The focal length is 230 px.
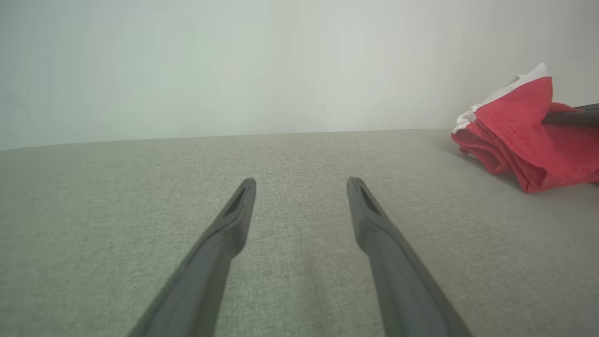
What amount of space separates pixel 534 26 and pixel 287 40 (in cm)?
68.0

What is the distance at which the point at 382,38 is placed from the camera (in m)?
0.484

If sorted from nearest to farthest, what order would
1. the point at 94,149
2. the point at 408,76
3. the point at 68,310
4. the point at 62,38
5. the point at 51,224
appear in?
the point at 68,310
the point at 51,224
the point at 94,149
the point at 62,38
the point at 408,76

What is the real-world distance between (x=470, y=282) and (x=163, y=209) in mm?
240

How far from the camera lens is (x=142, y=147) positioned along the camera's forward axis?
0.275 meters

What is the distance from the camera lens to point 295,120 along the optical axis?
52.8 centimetres

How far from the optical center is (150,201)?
19.1 cm

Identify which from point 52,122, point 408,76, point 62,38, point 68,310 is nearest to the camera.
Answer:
point 68,310

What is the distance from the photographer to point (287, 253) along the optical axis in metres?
0.161

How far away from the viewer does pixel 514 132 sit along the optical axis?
268 mm

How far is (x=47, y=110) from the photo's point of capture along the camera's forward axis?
38.4 cm

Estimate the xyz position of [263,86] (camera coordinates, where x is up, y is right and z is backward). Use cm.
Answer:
(19.0, -7.5, -47.0)

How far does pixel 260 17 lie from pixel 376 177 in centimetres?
36.5

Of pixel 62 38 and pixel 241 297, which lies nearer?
pixel 241 297

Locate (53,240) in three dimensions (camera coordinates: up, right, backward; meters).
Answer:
(-0.044, -0.177, -0.154)

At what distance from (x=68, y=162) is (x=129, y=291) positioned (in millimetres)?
206

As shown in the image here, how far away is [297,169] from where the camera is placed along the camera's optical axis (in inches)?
9.91

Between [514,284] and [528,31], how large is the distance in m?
0.773

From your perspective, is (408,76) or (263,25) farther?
(408,76)

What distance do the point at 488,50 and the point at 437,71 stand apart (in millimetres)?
159

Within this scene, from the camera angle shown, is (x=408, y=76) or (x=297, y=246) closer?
(x=297, y=246)

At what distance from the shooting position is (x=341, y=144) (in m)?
0.321

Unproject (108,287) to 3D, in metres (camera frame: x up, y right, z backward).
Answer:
(-0.065, -0.115, -0.132)
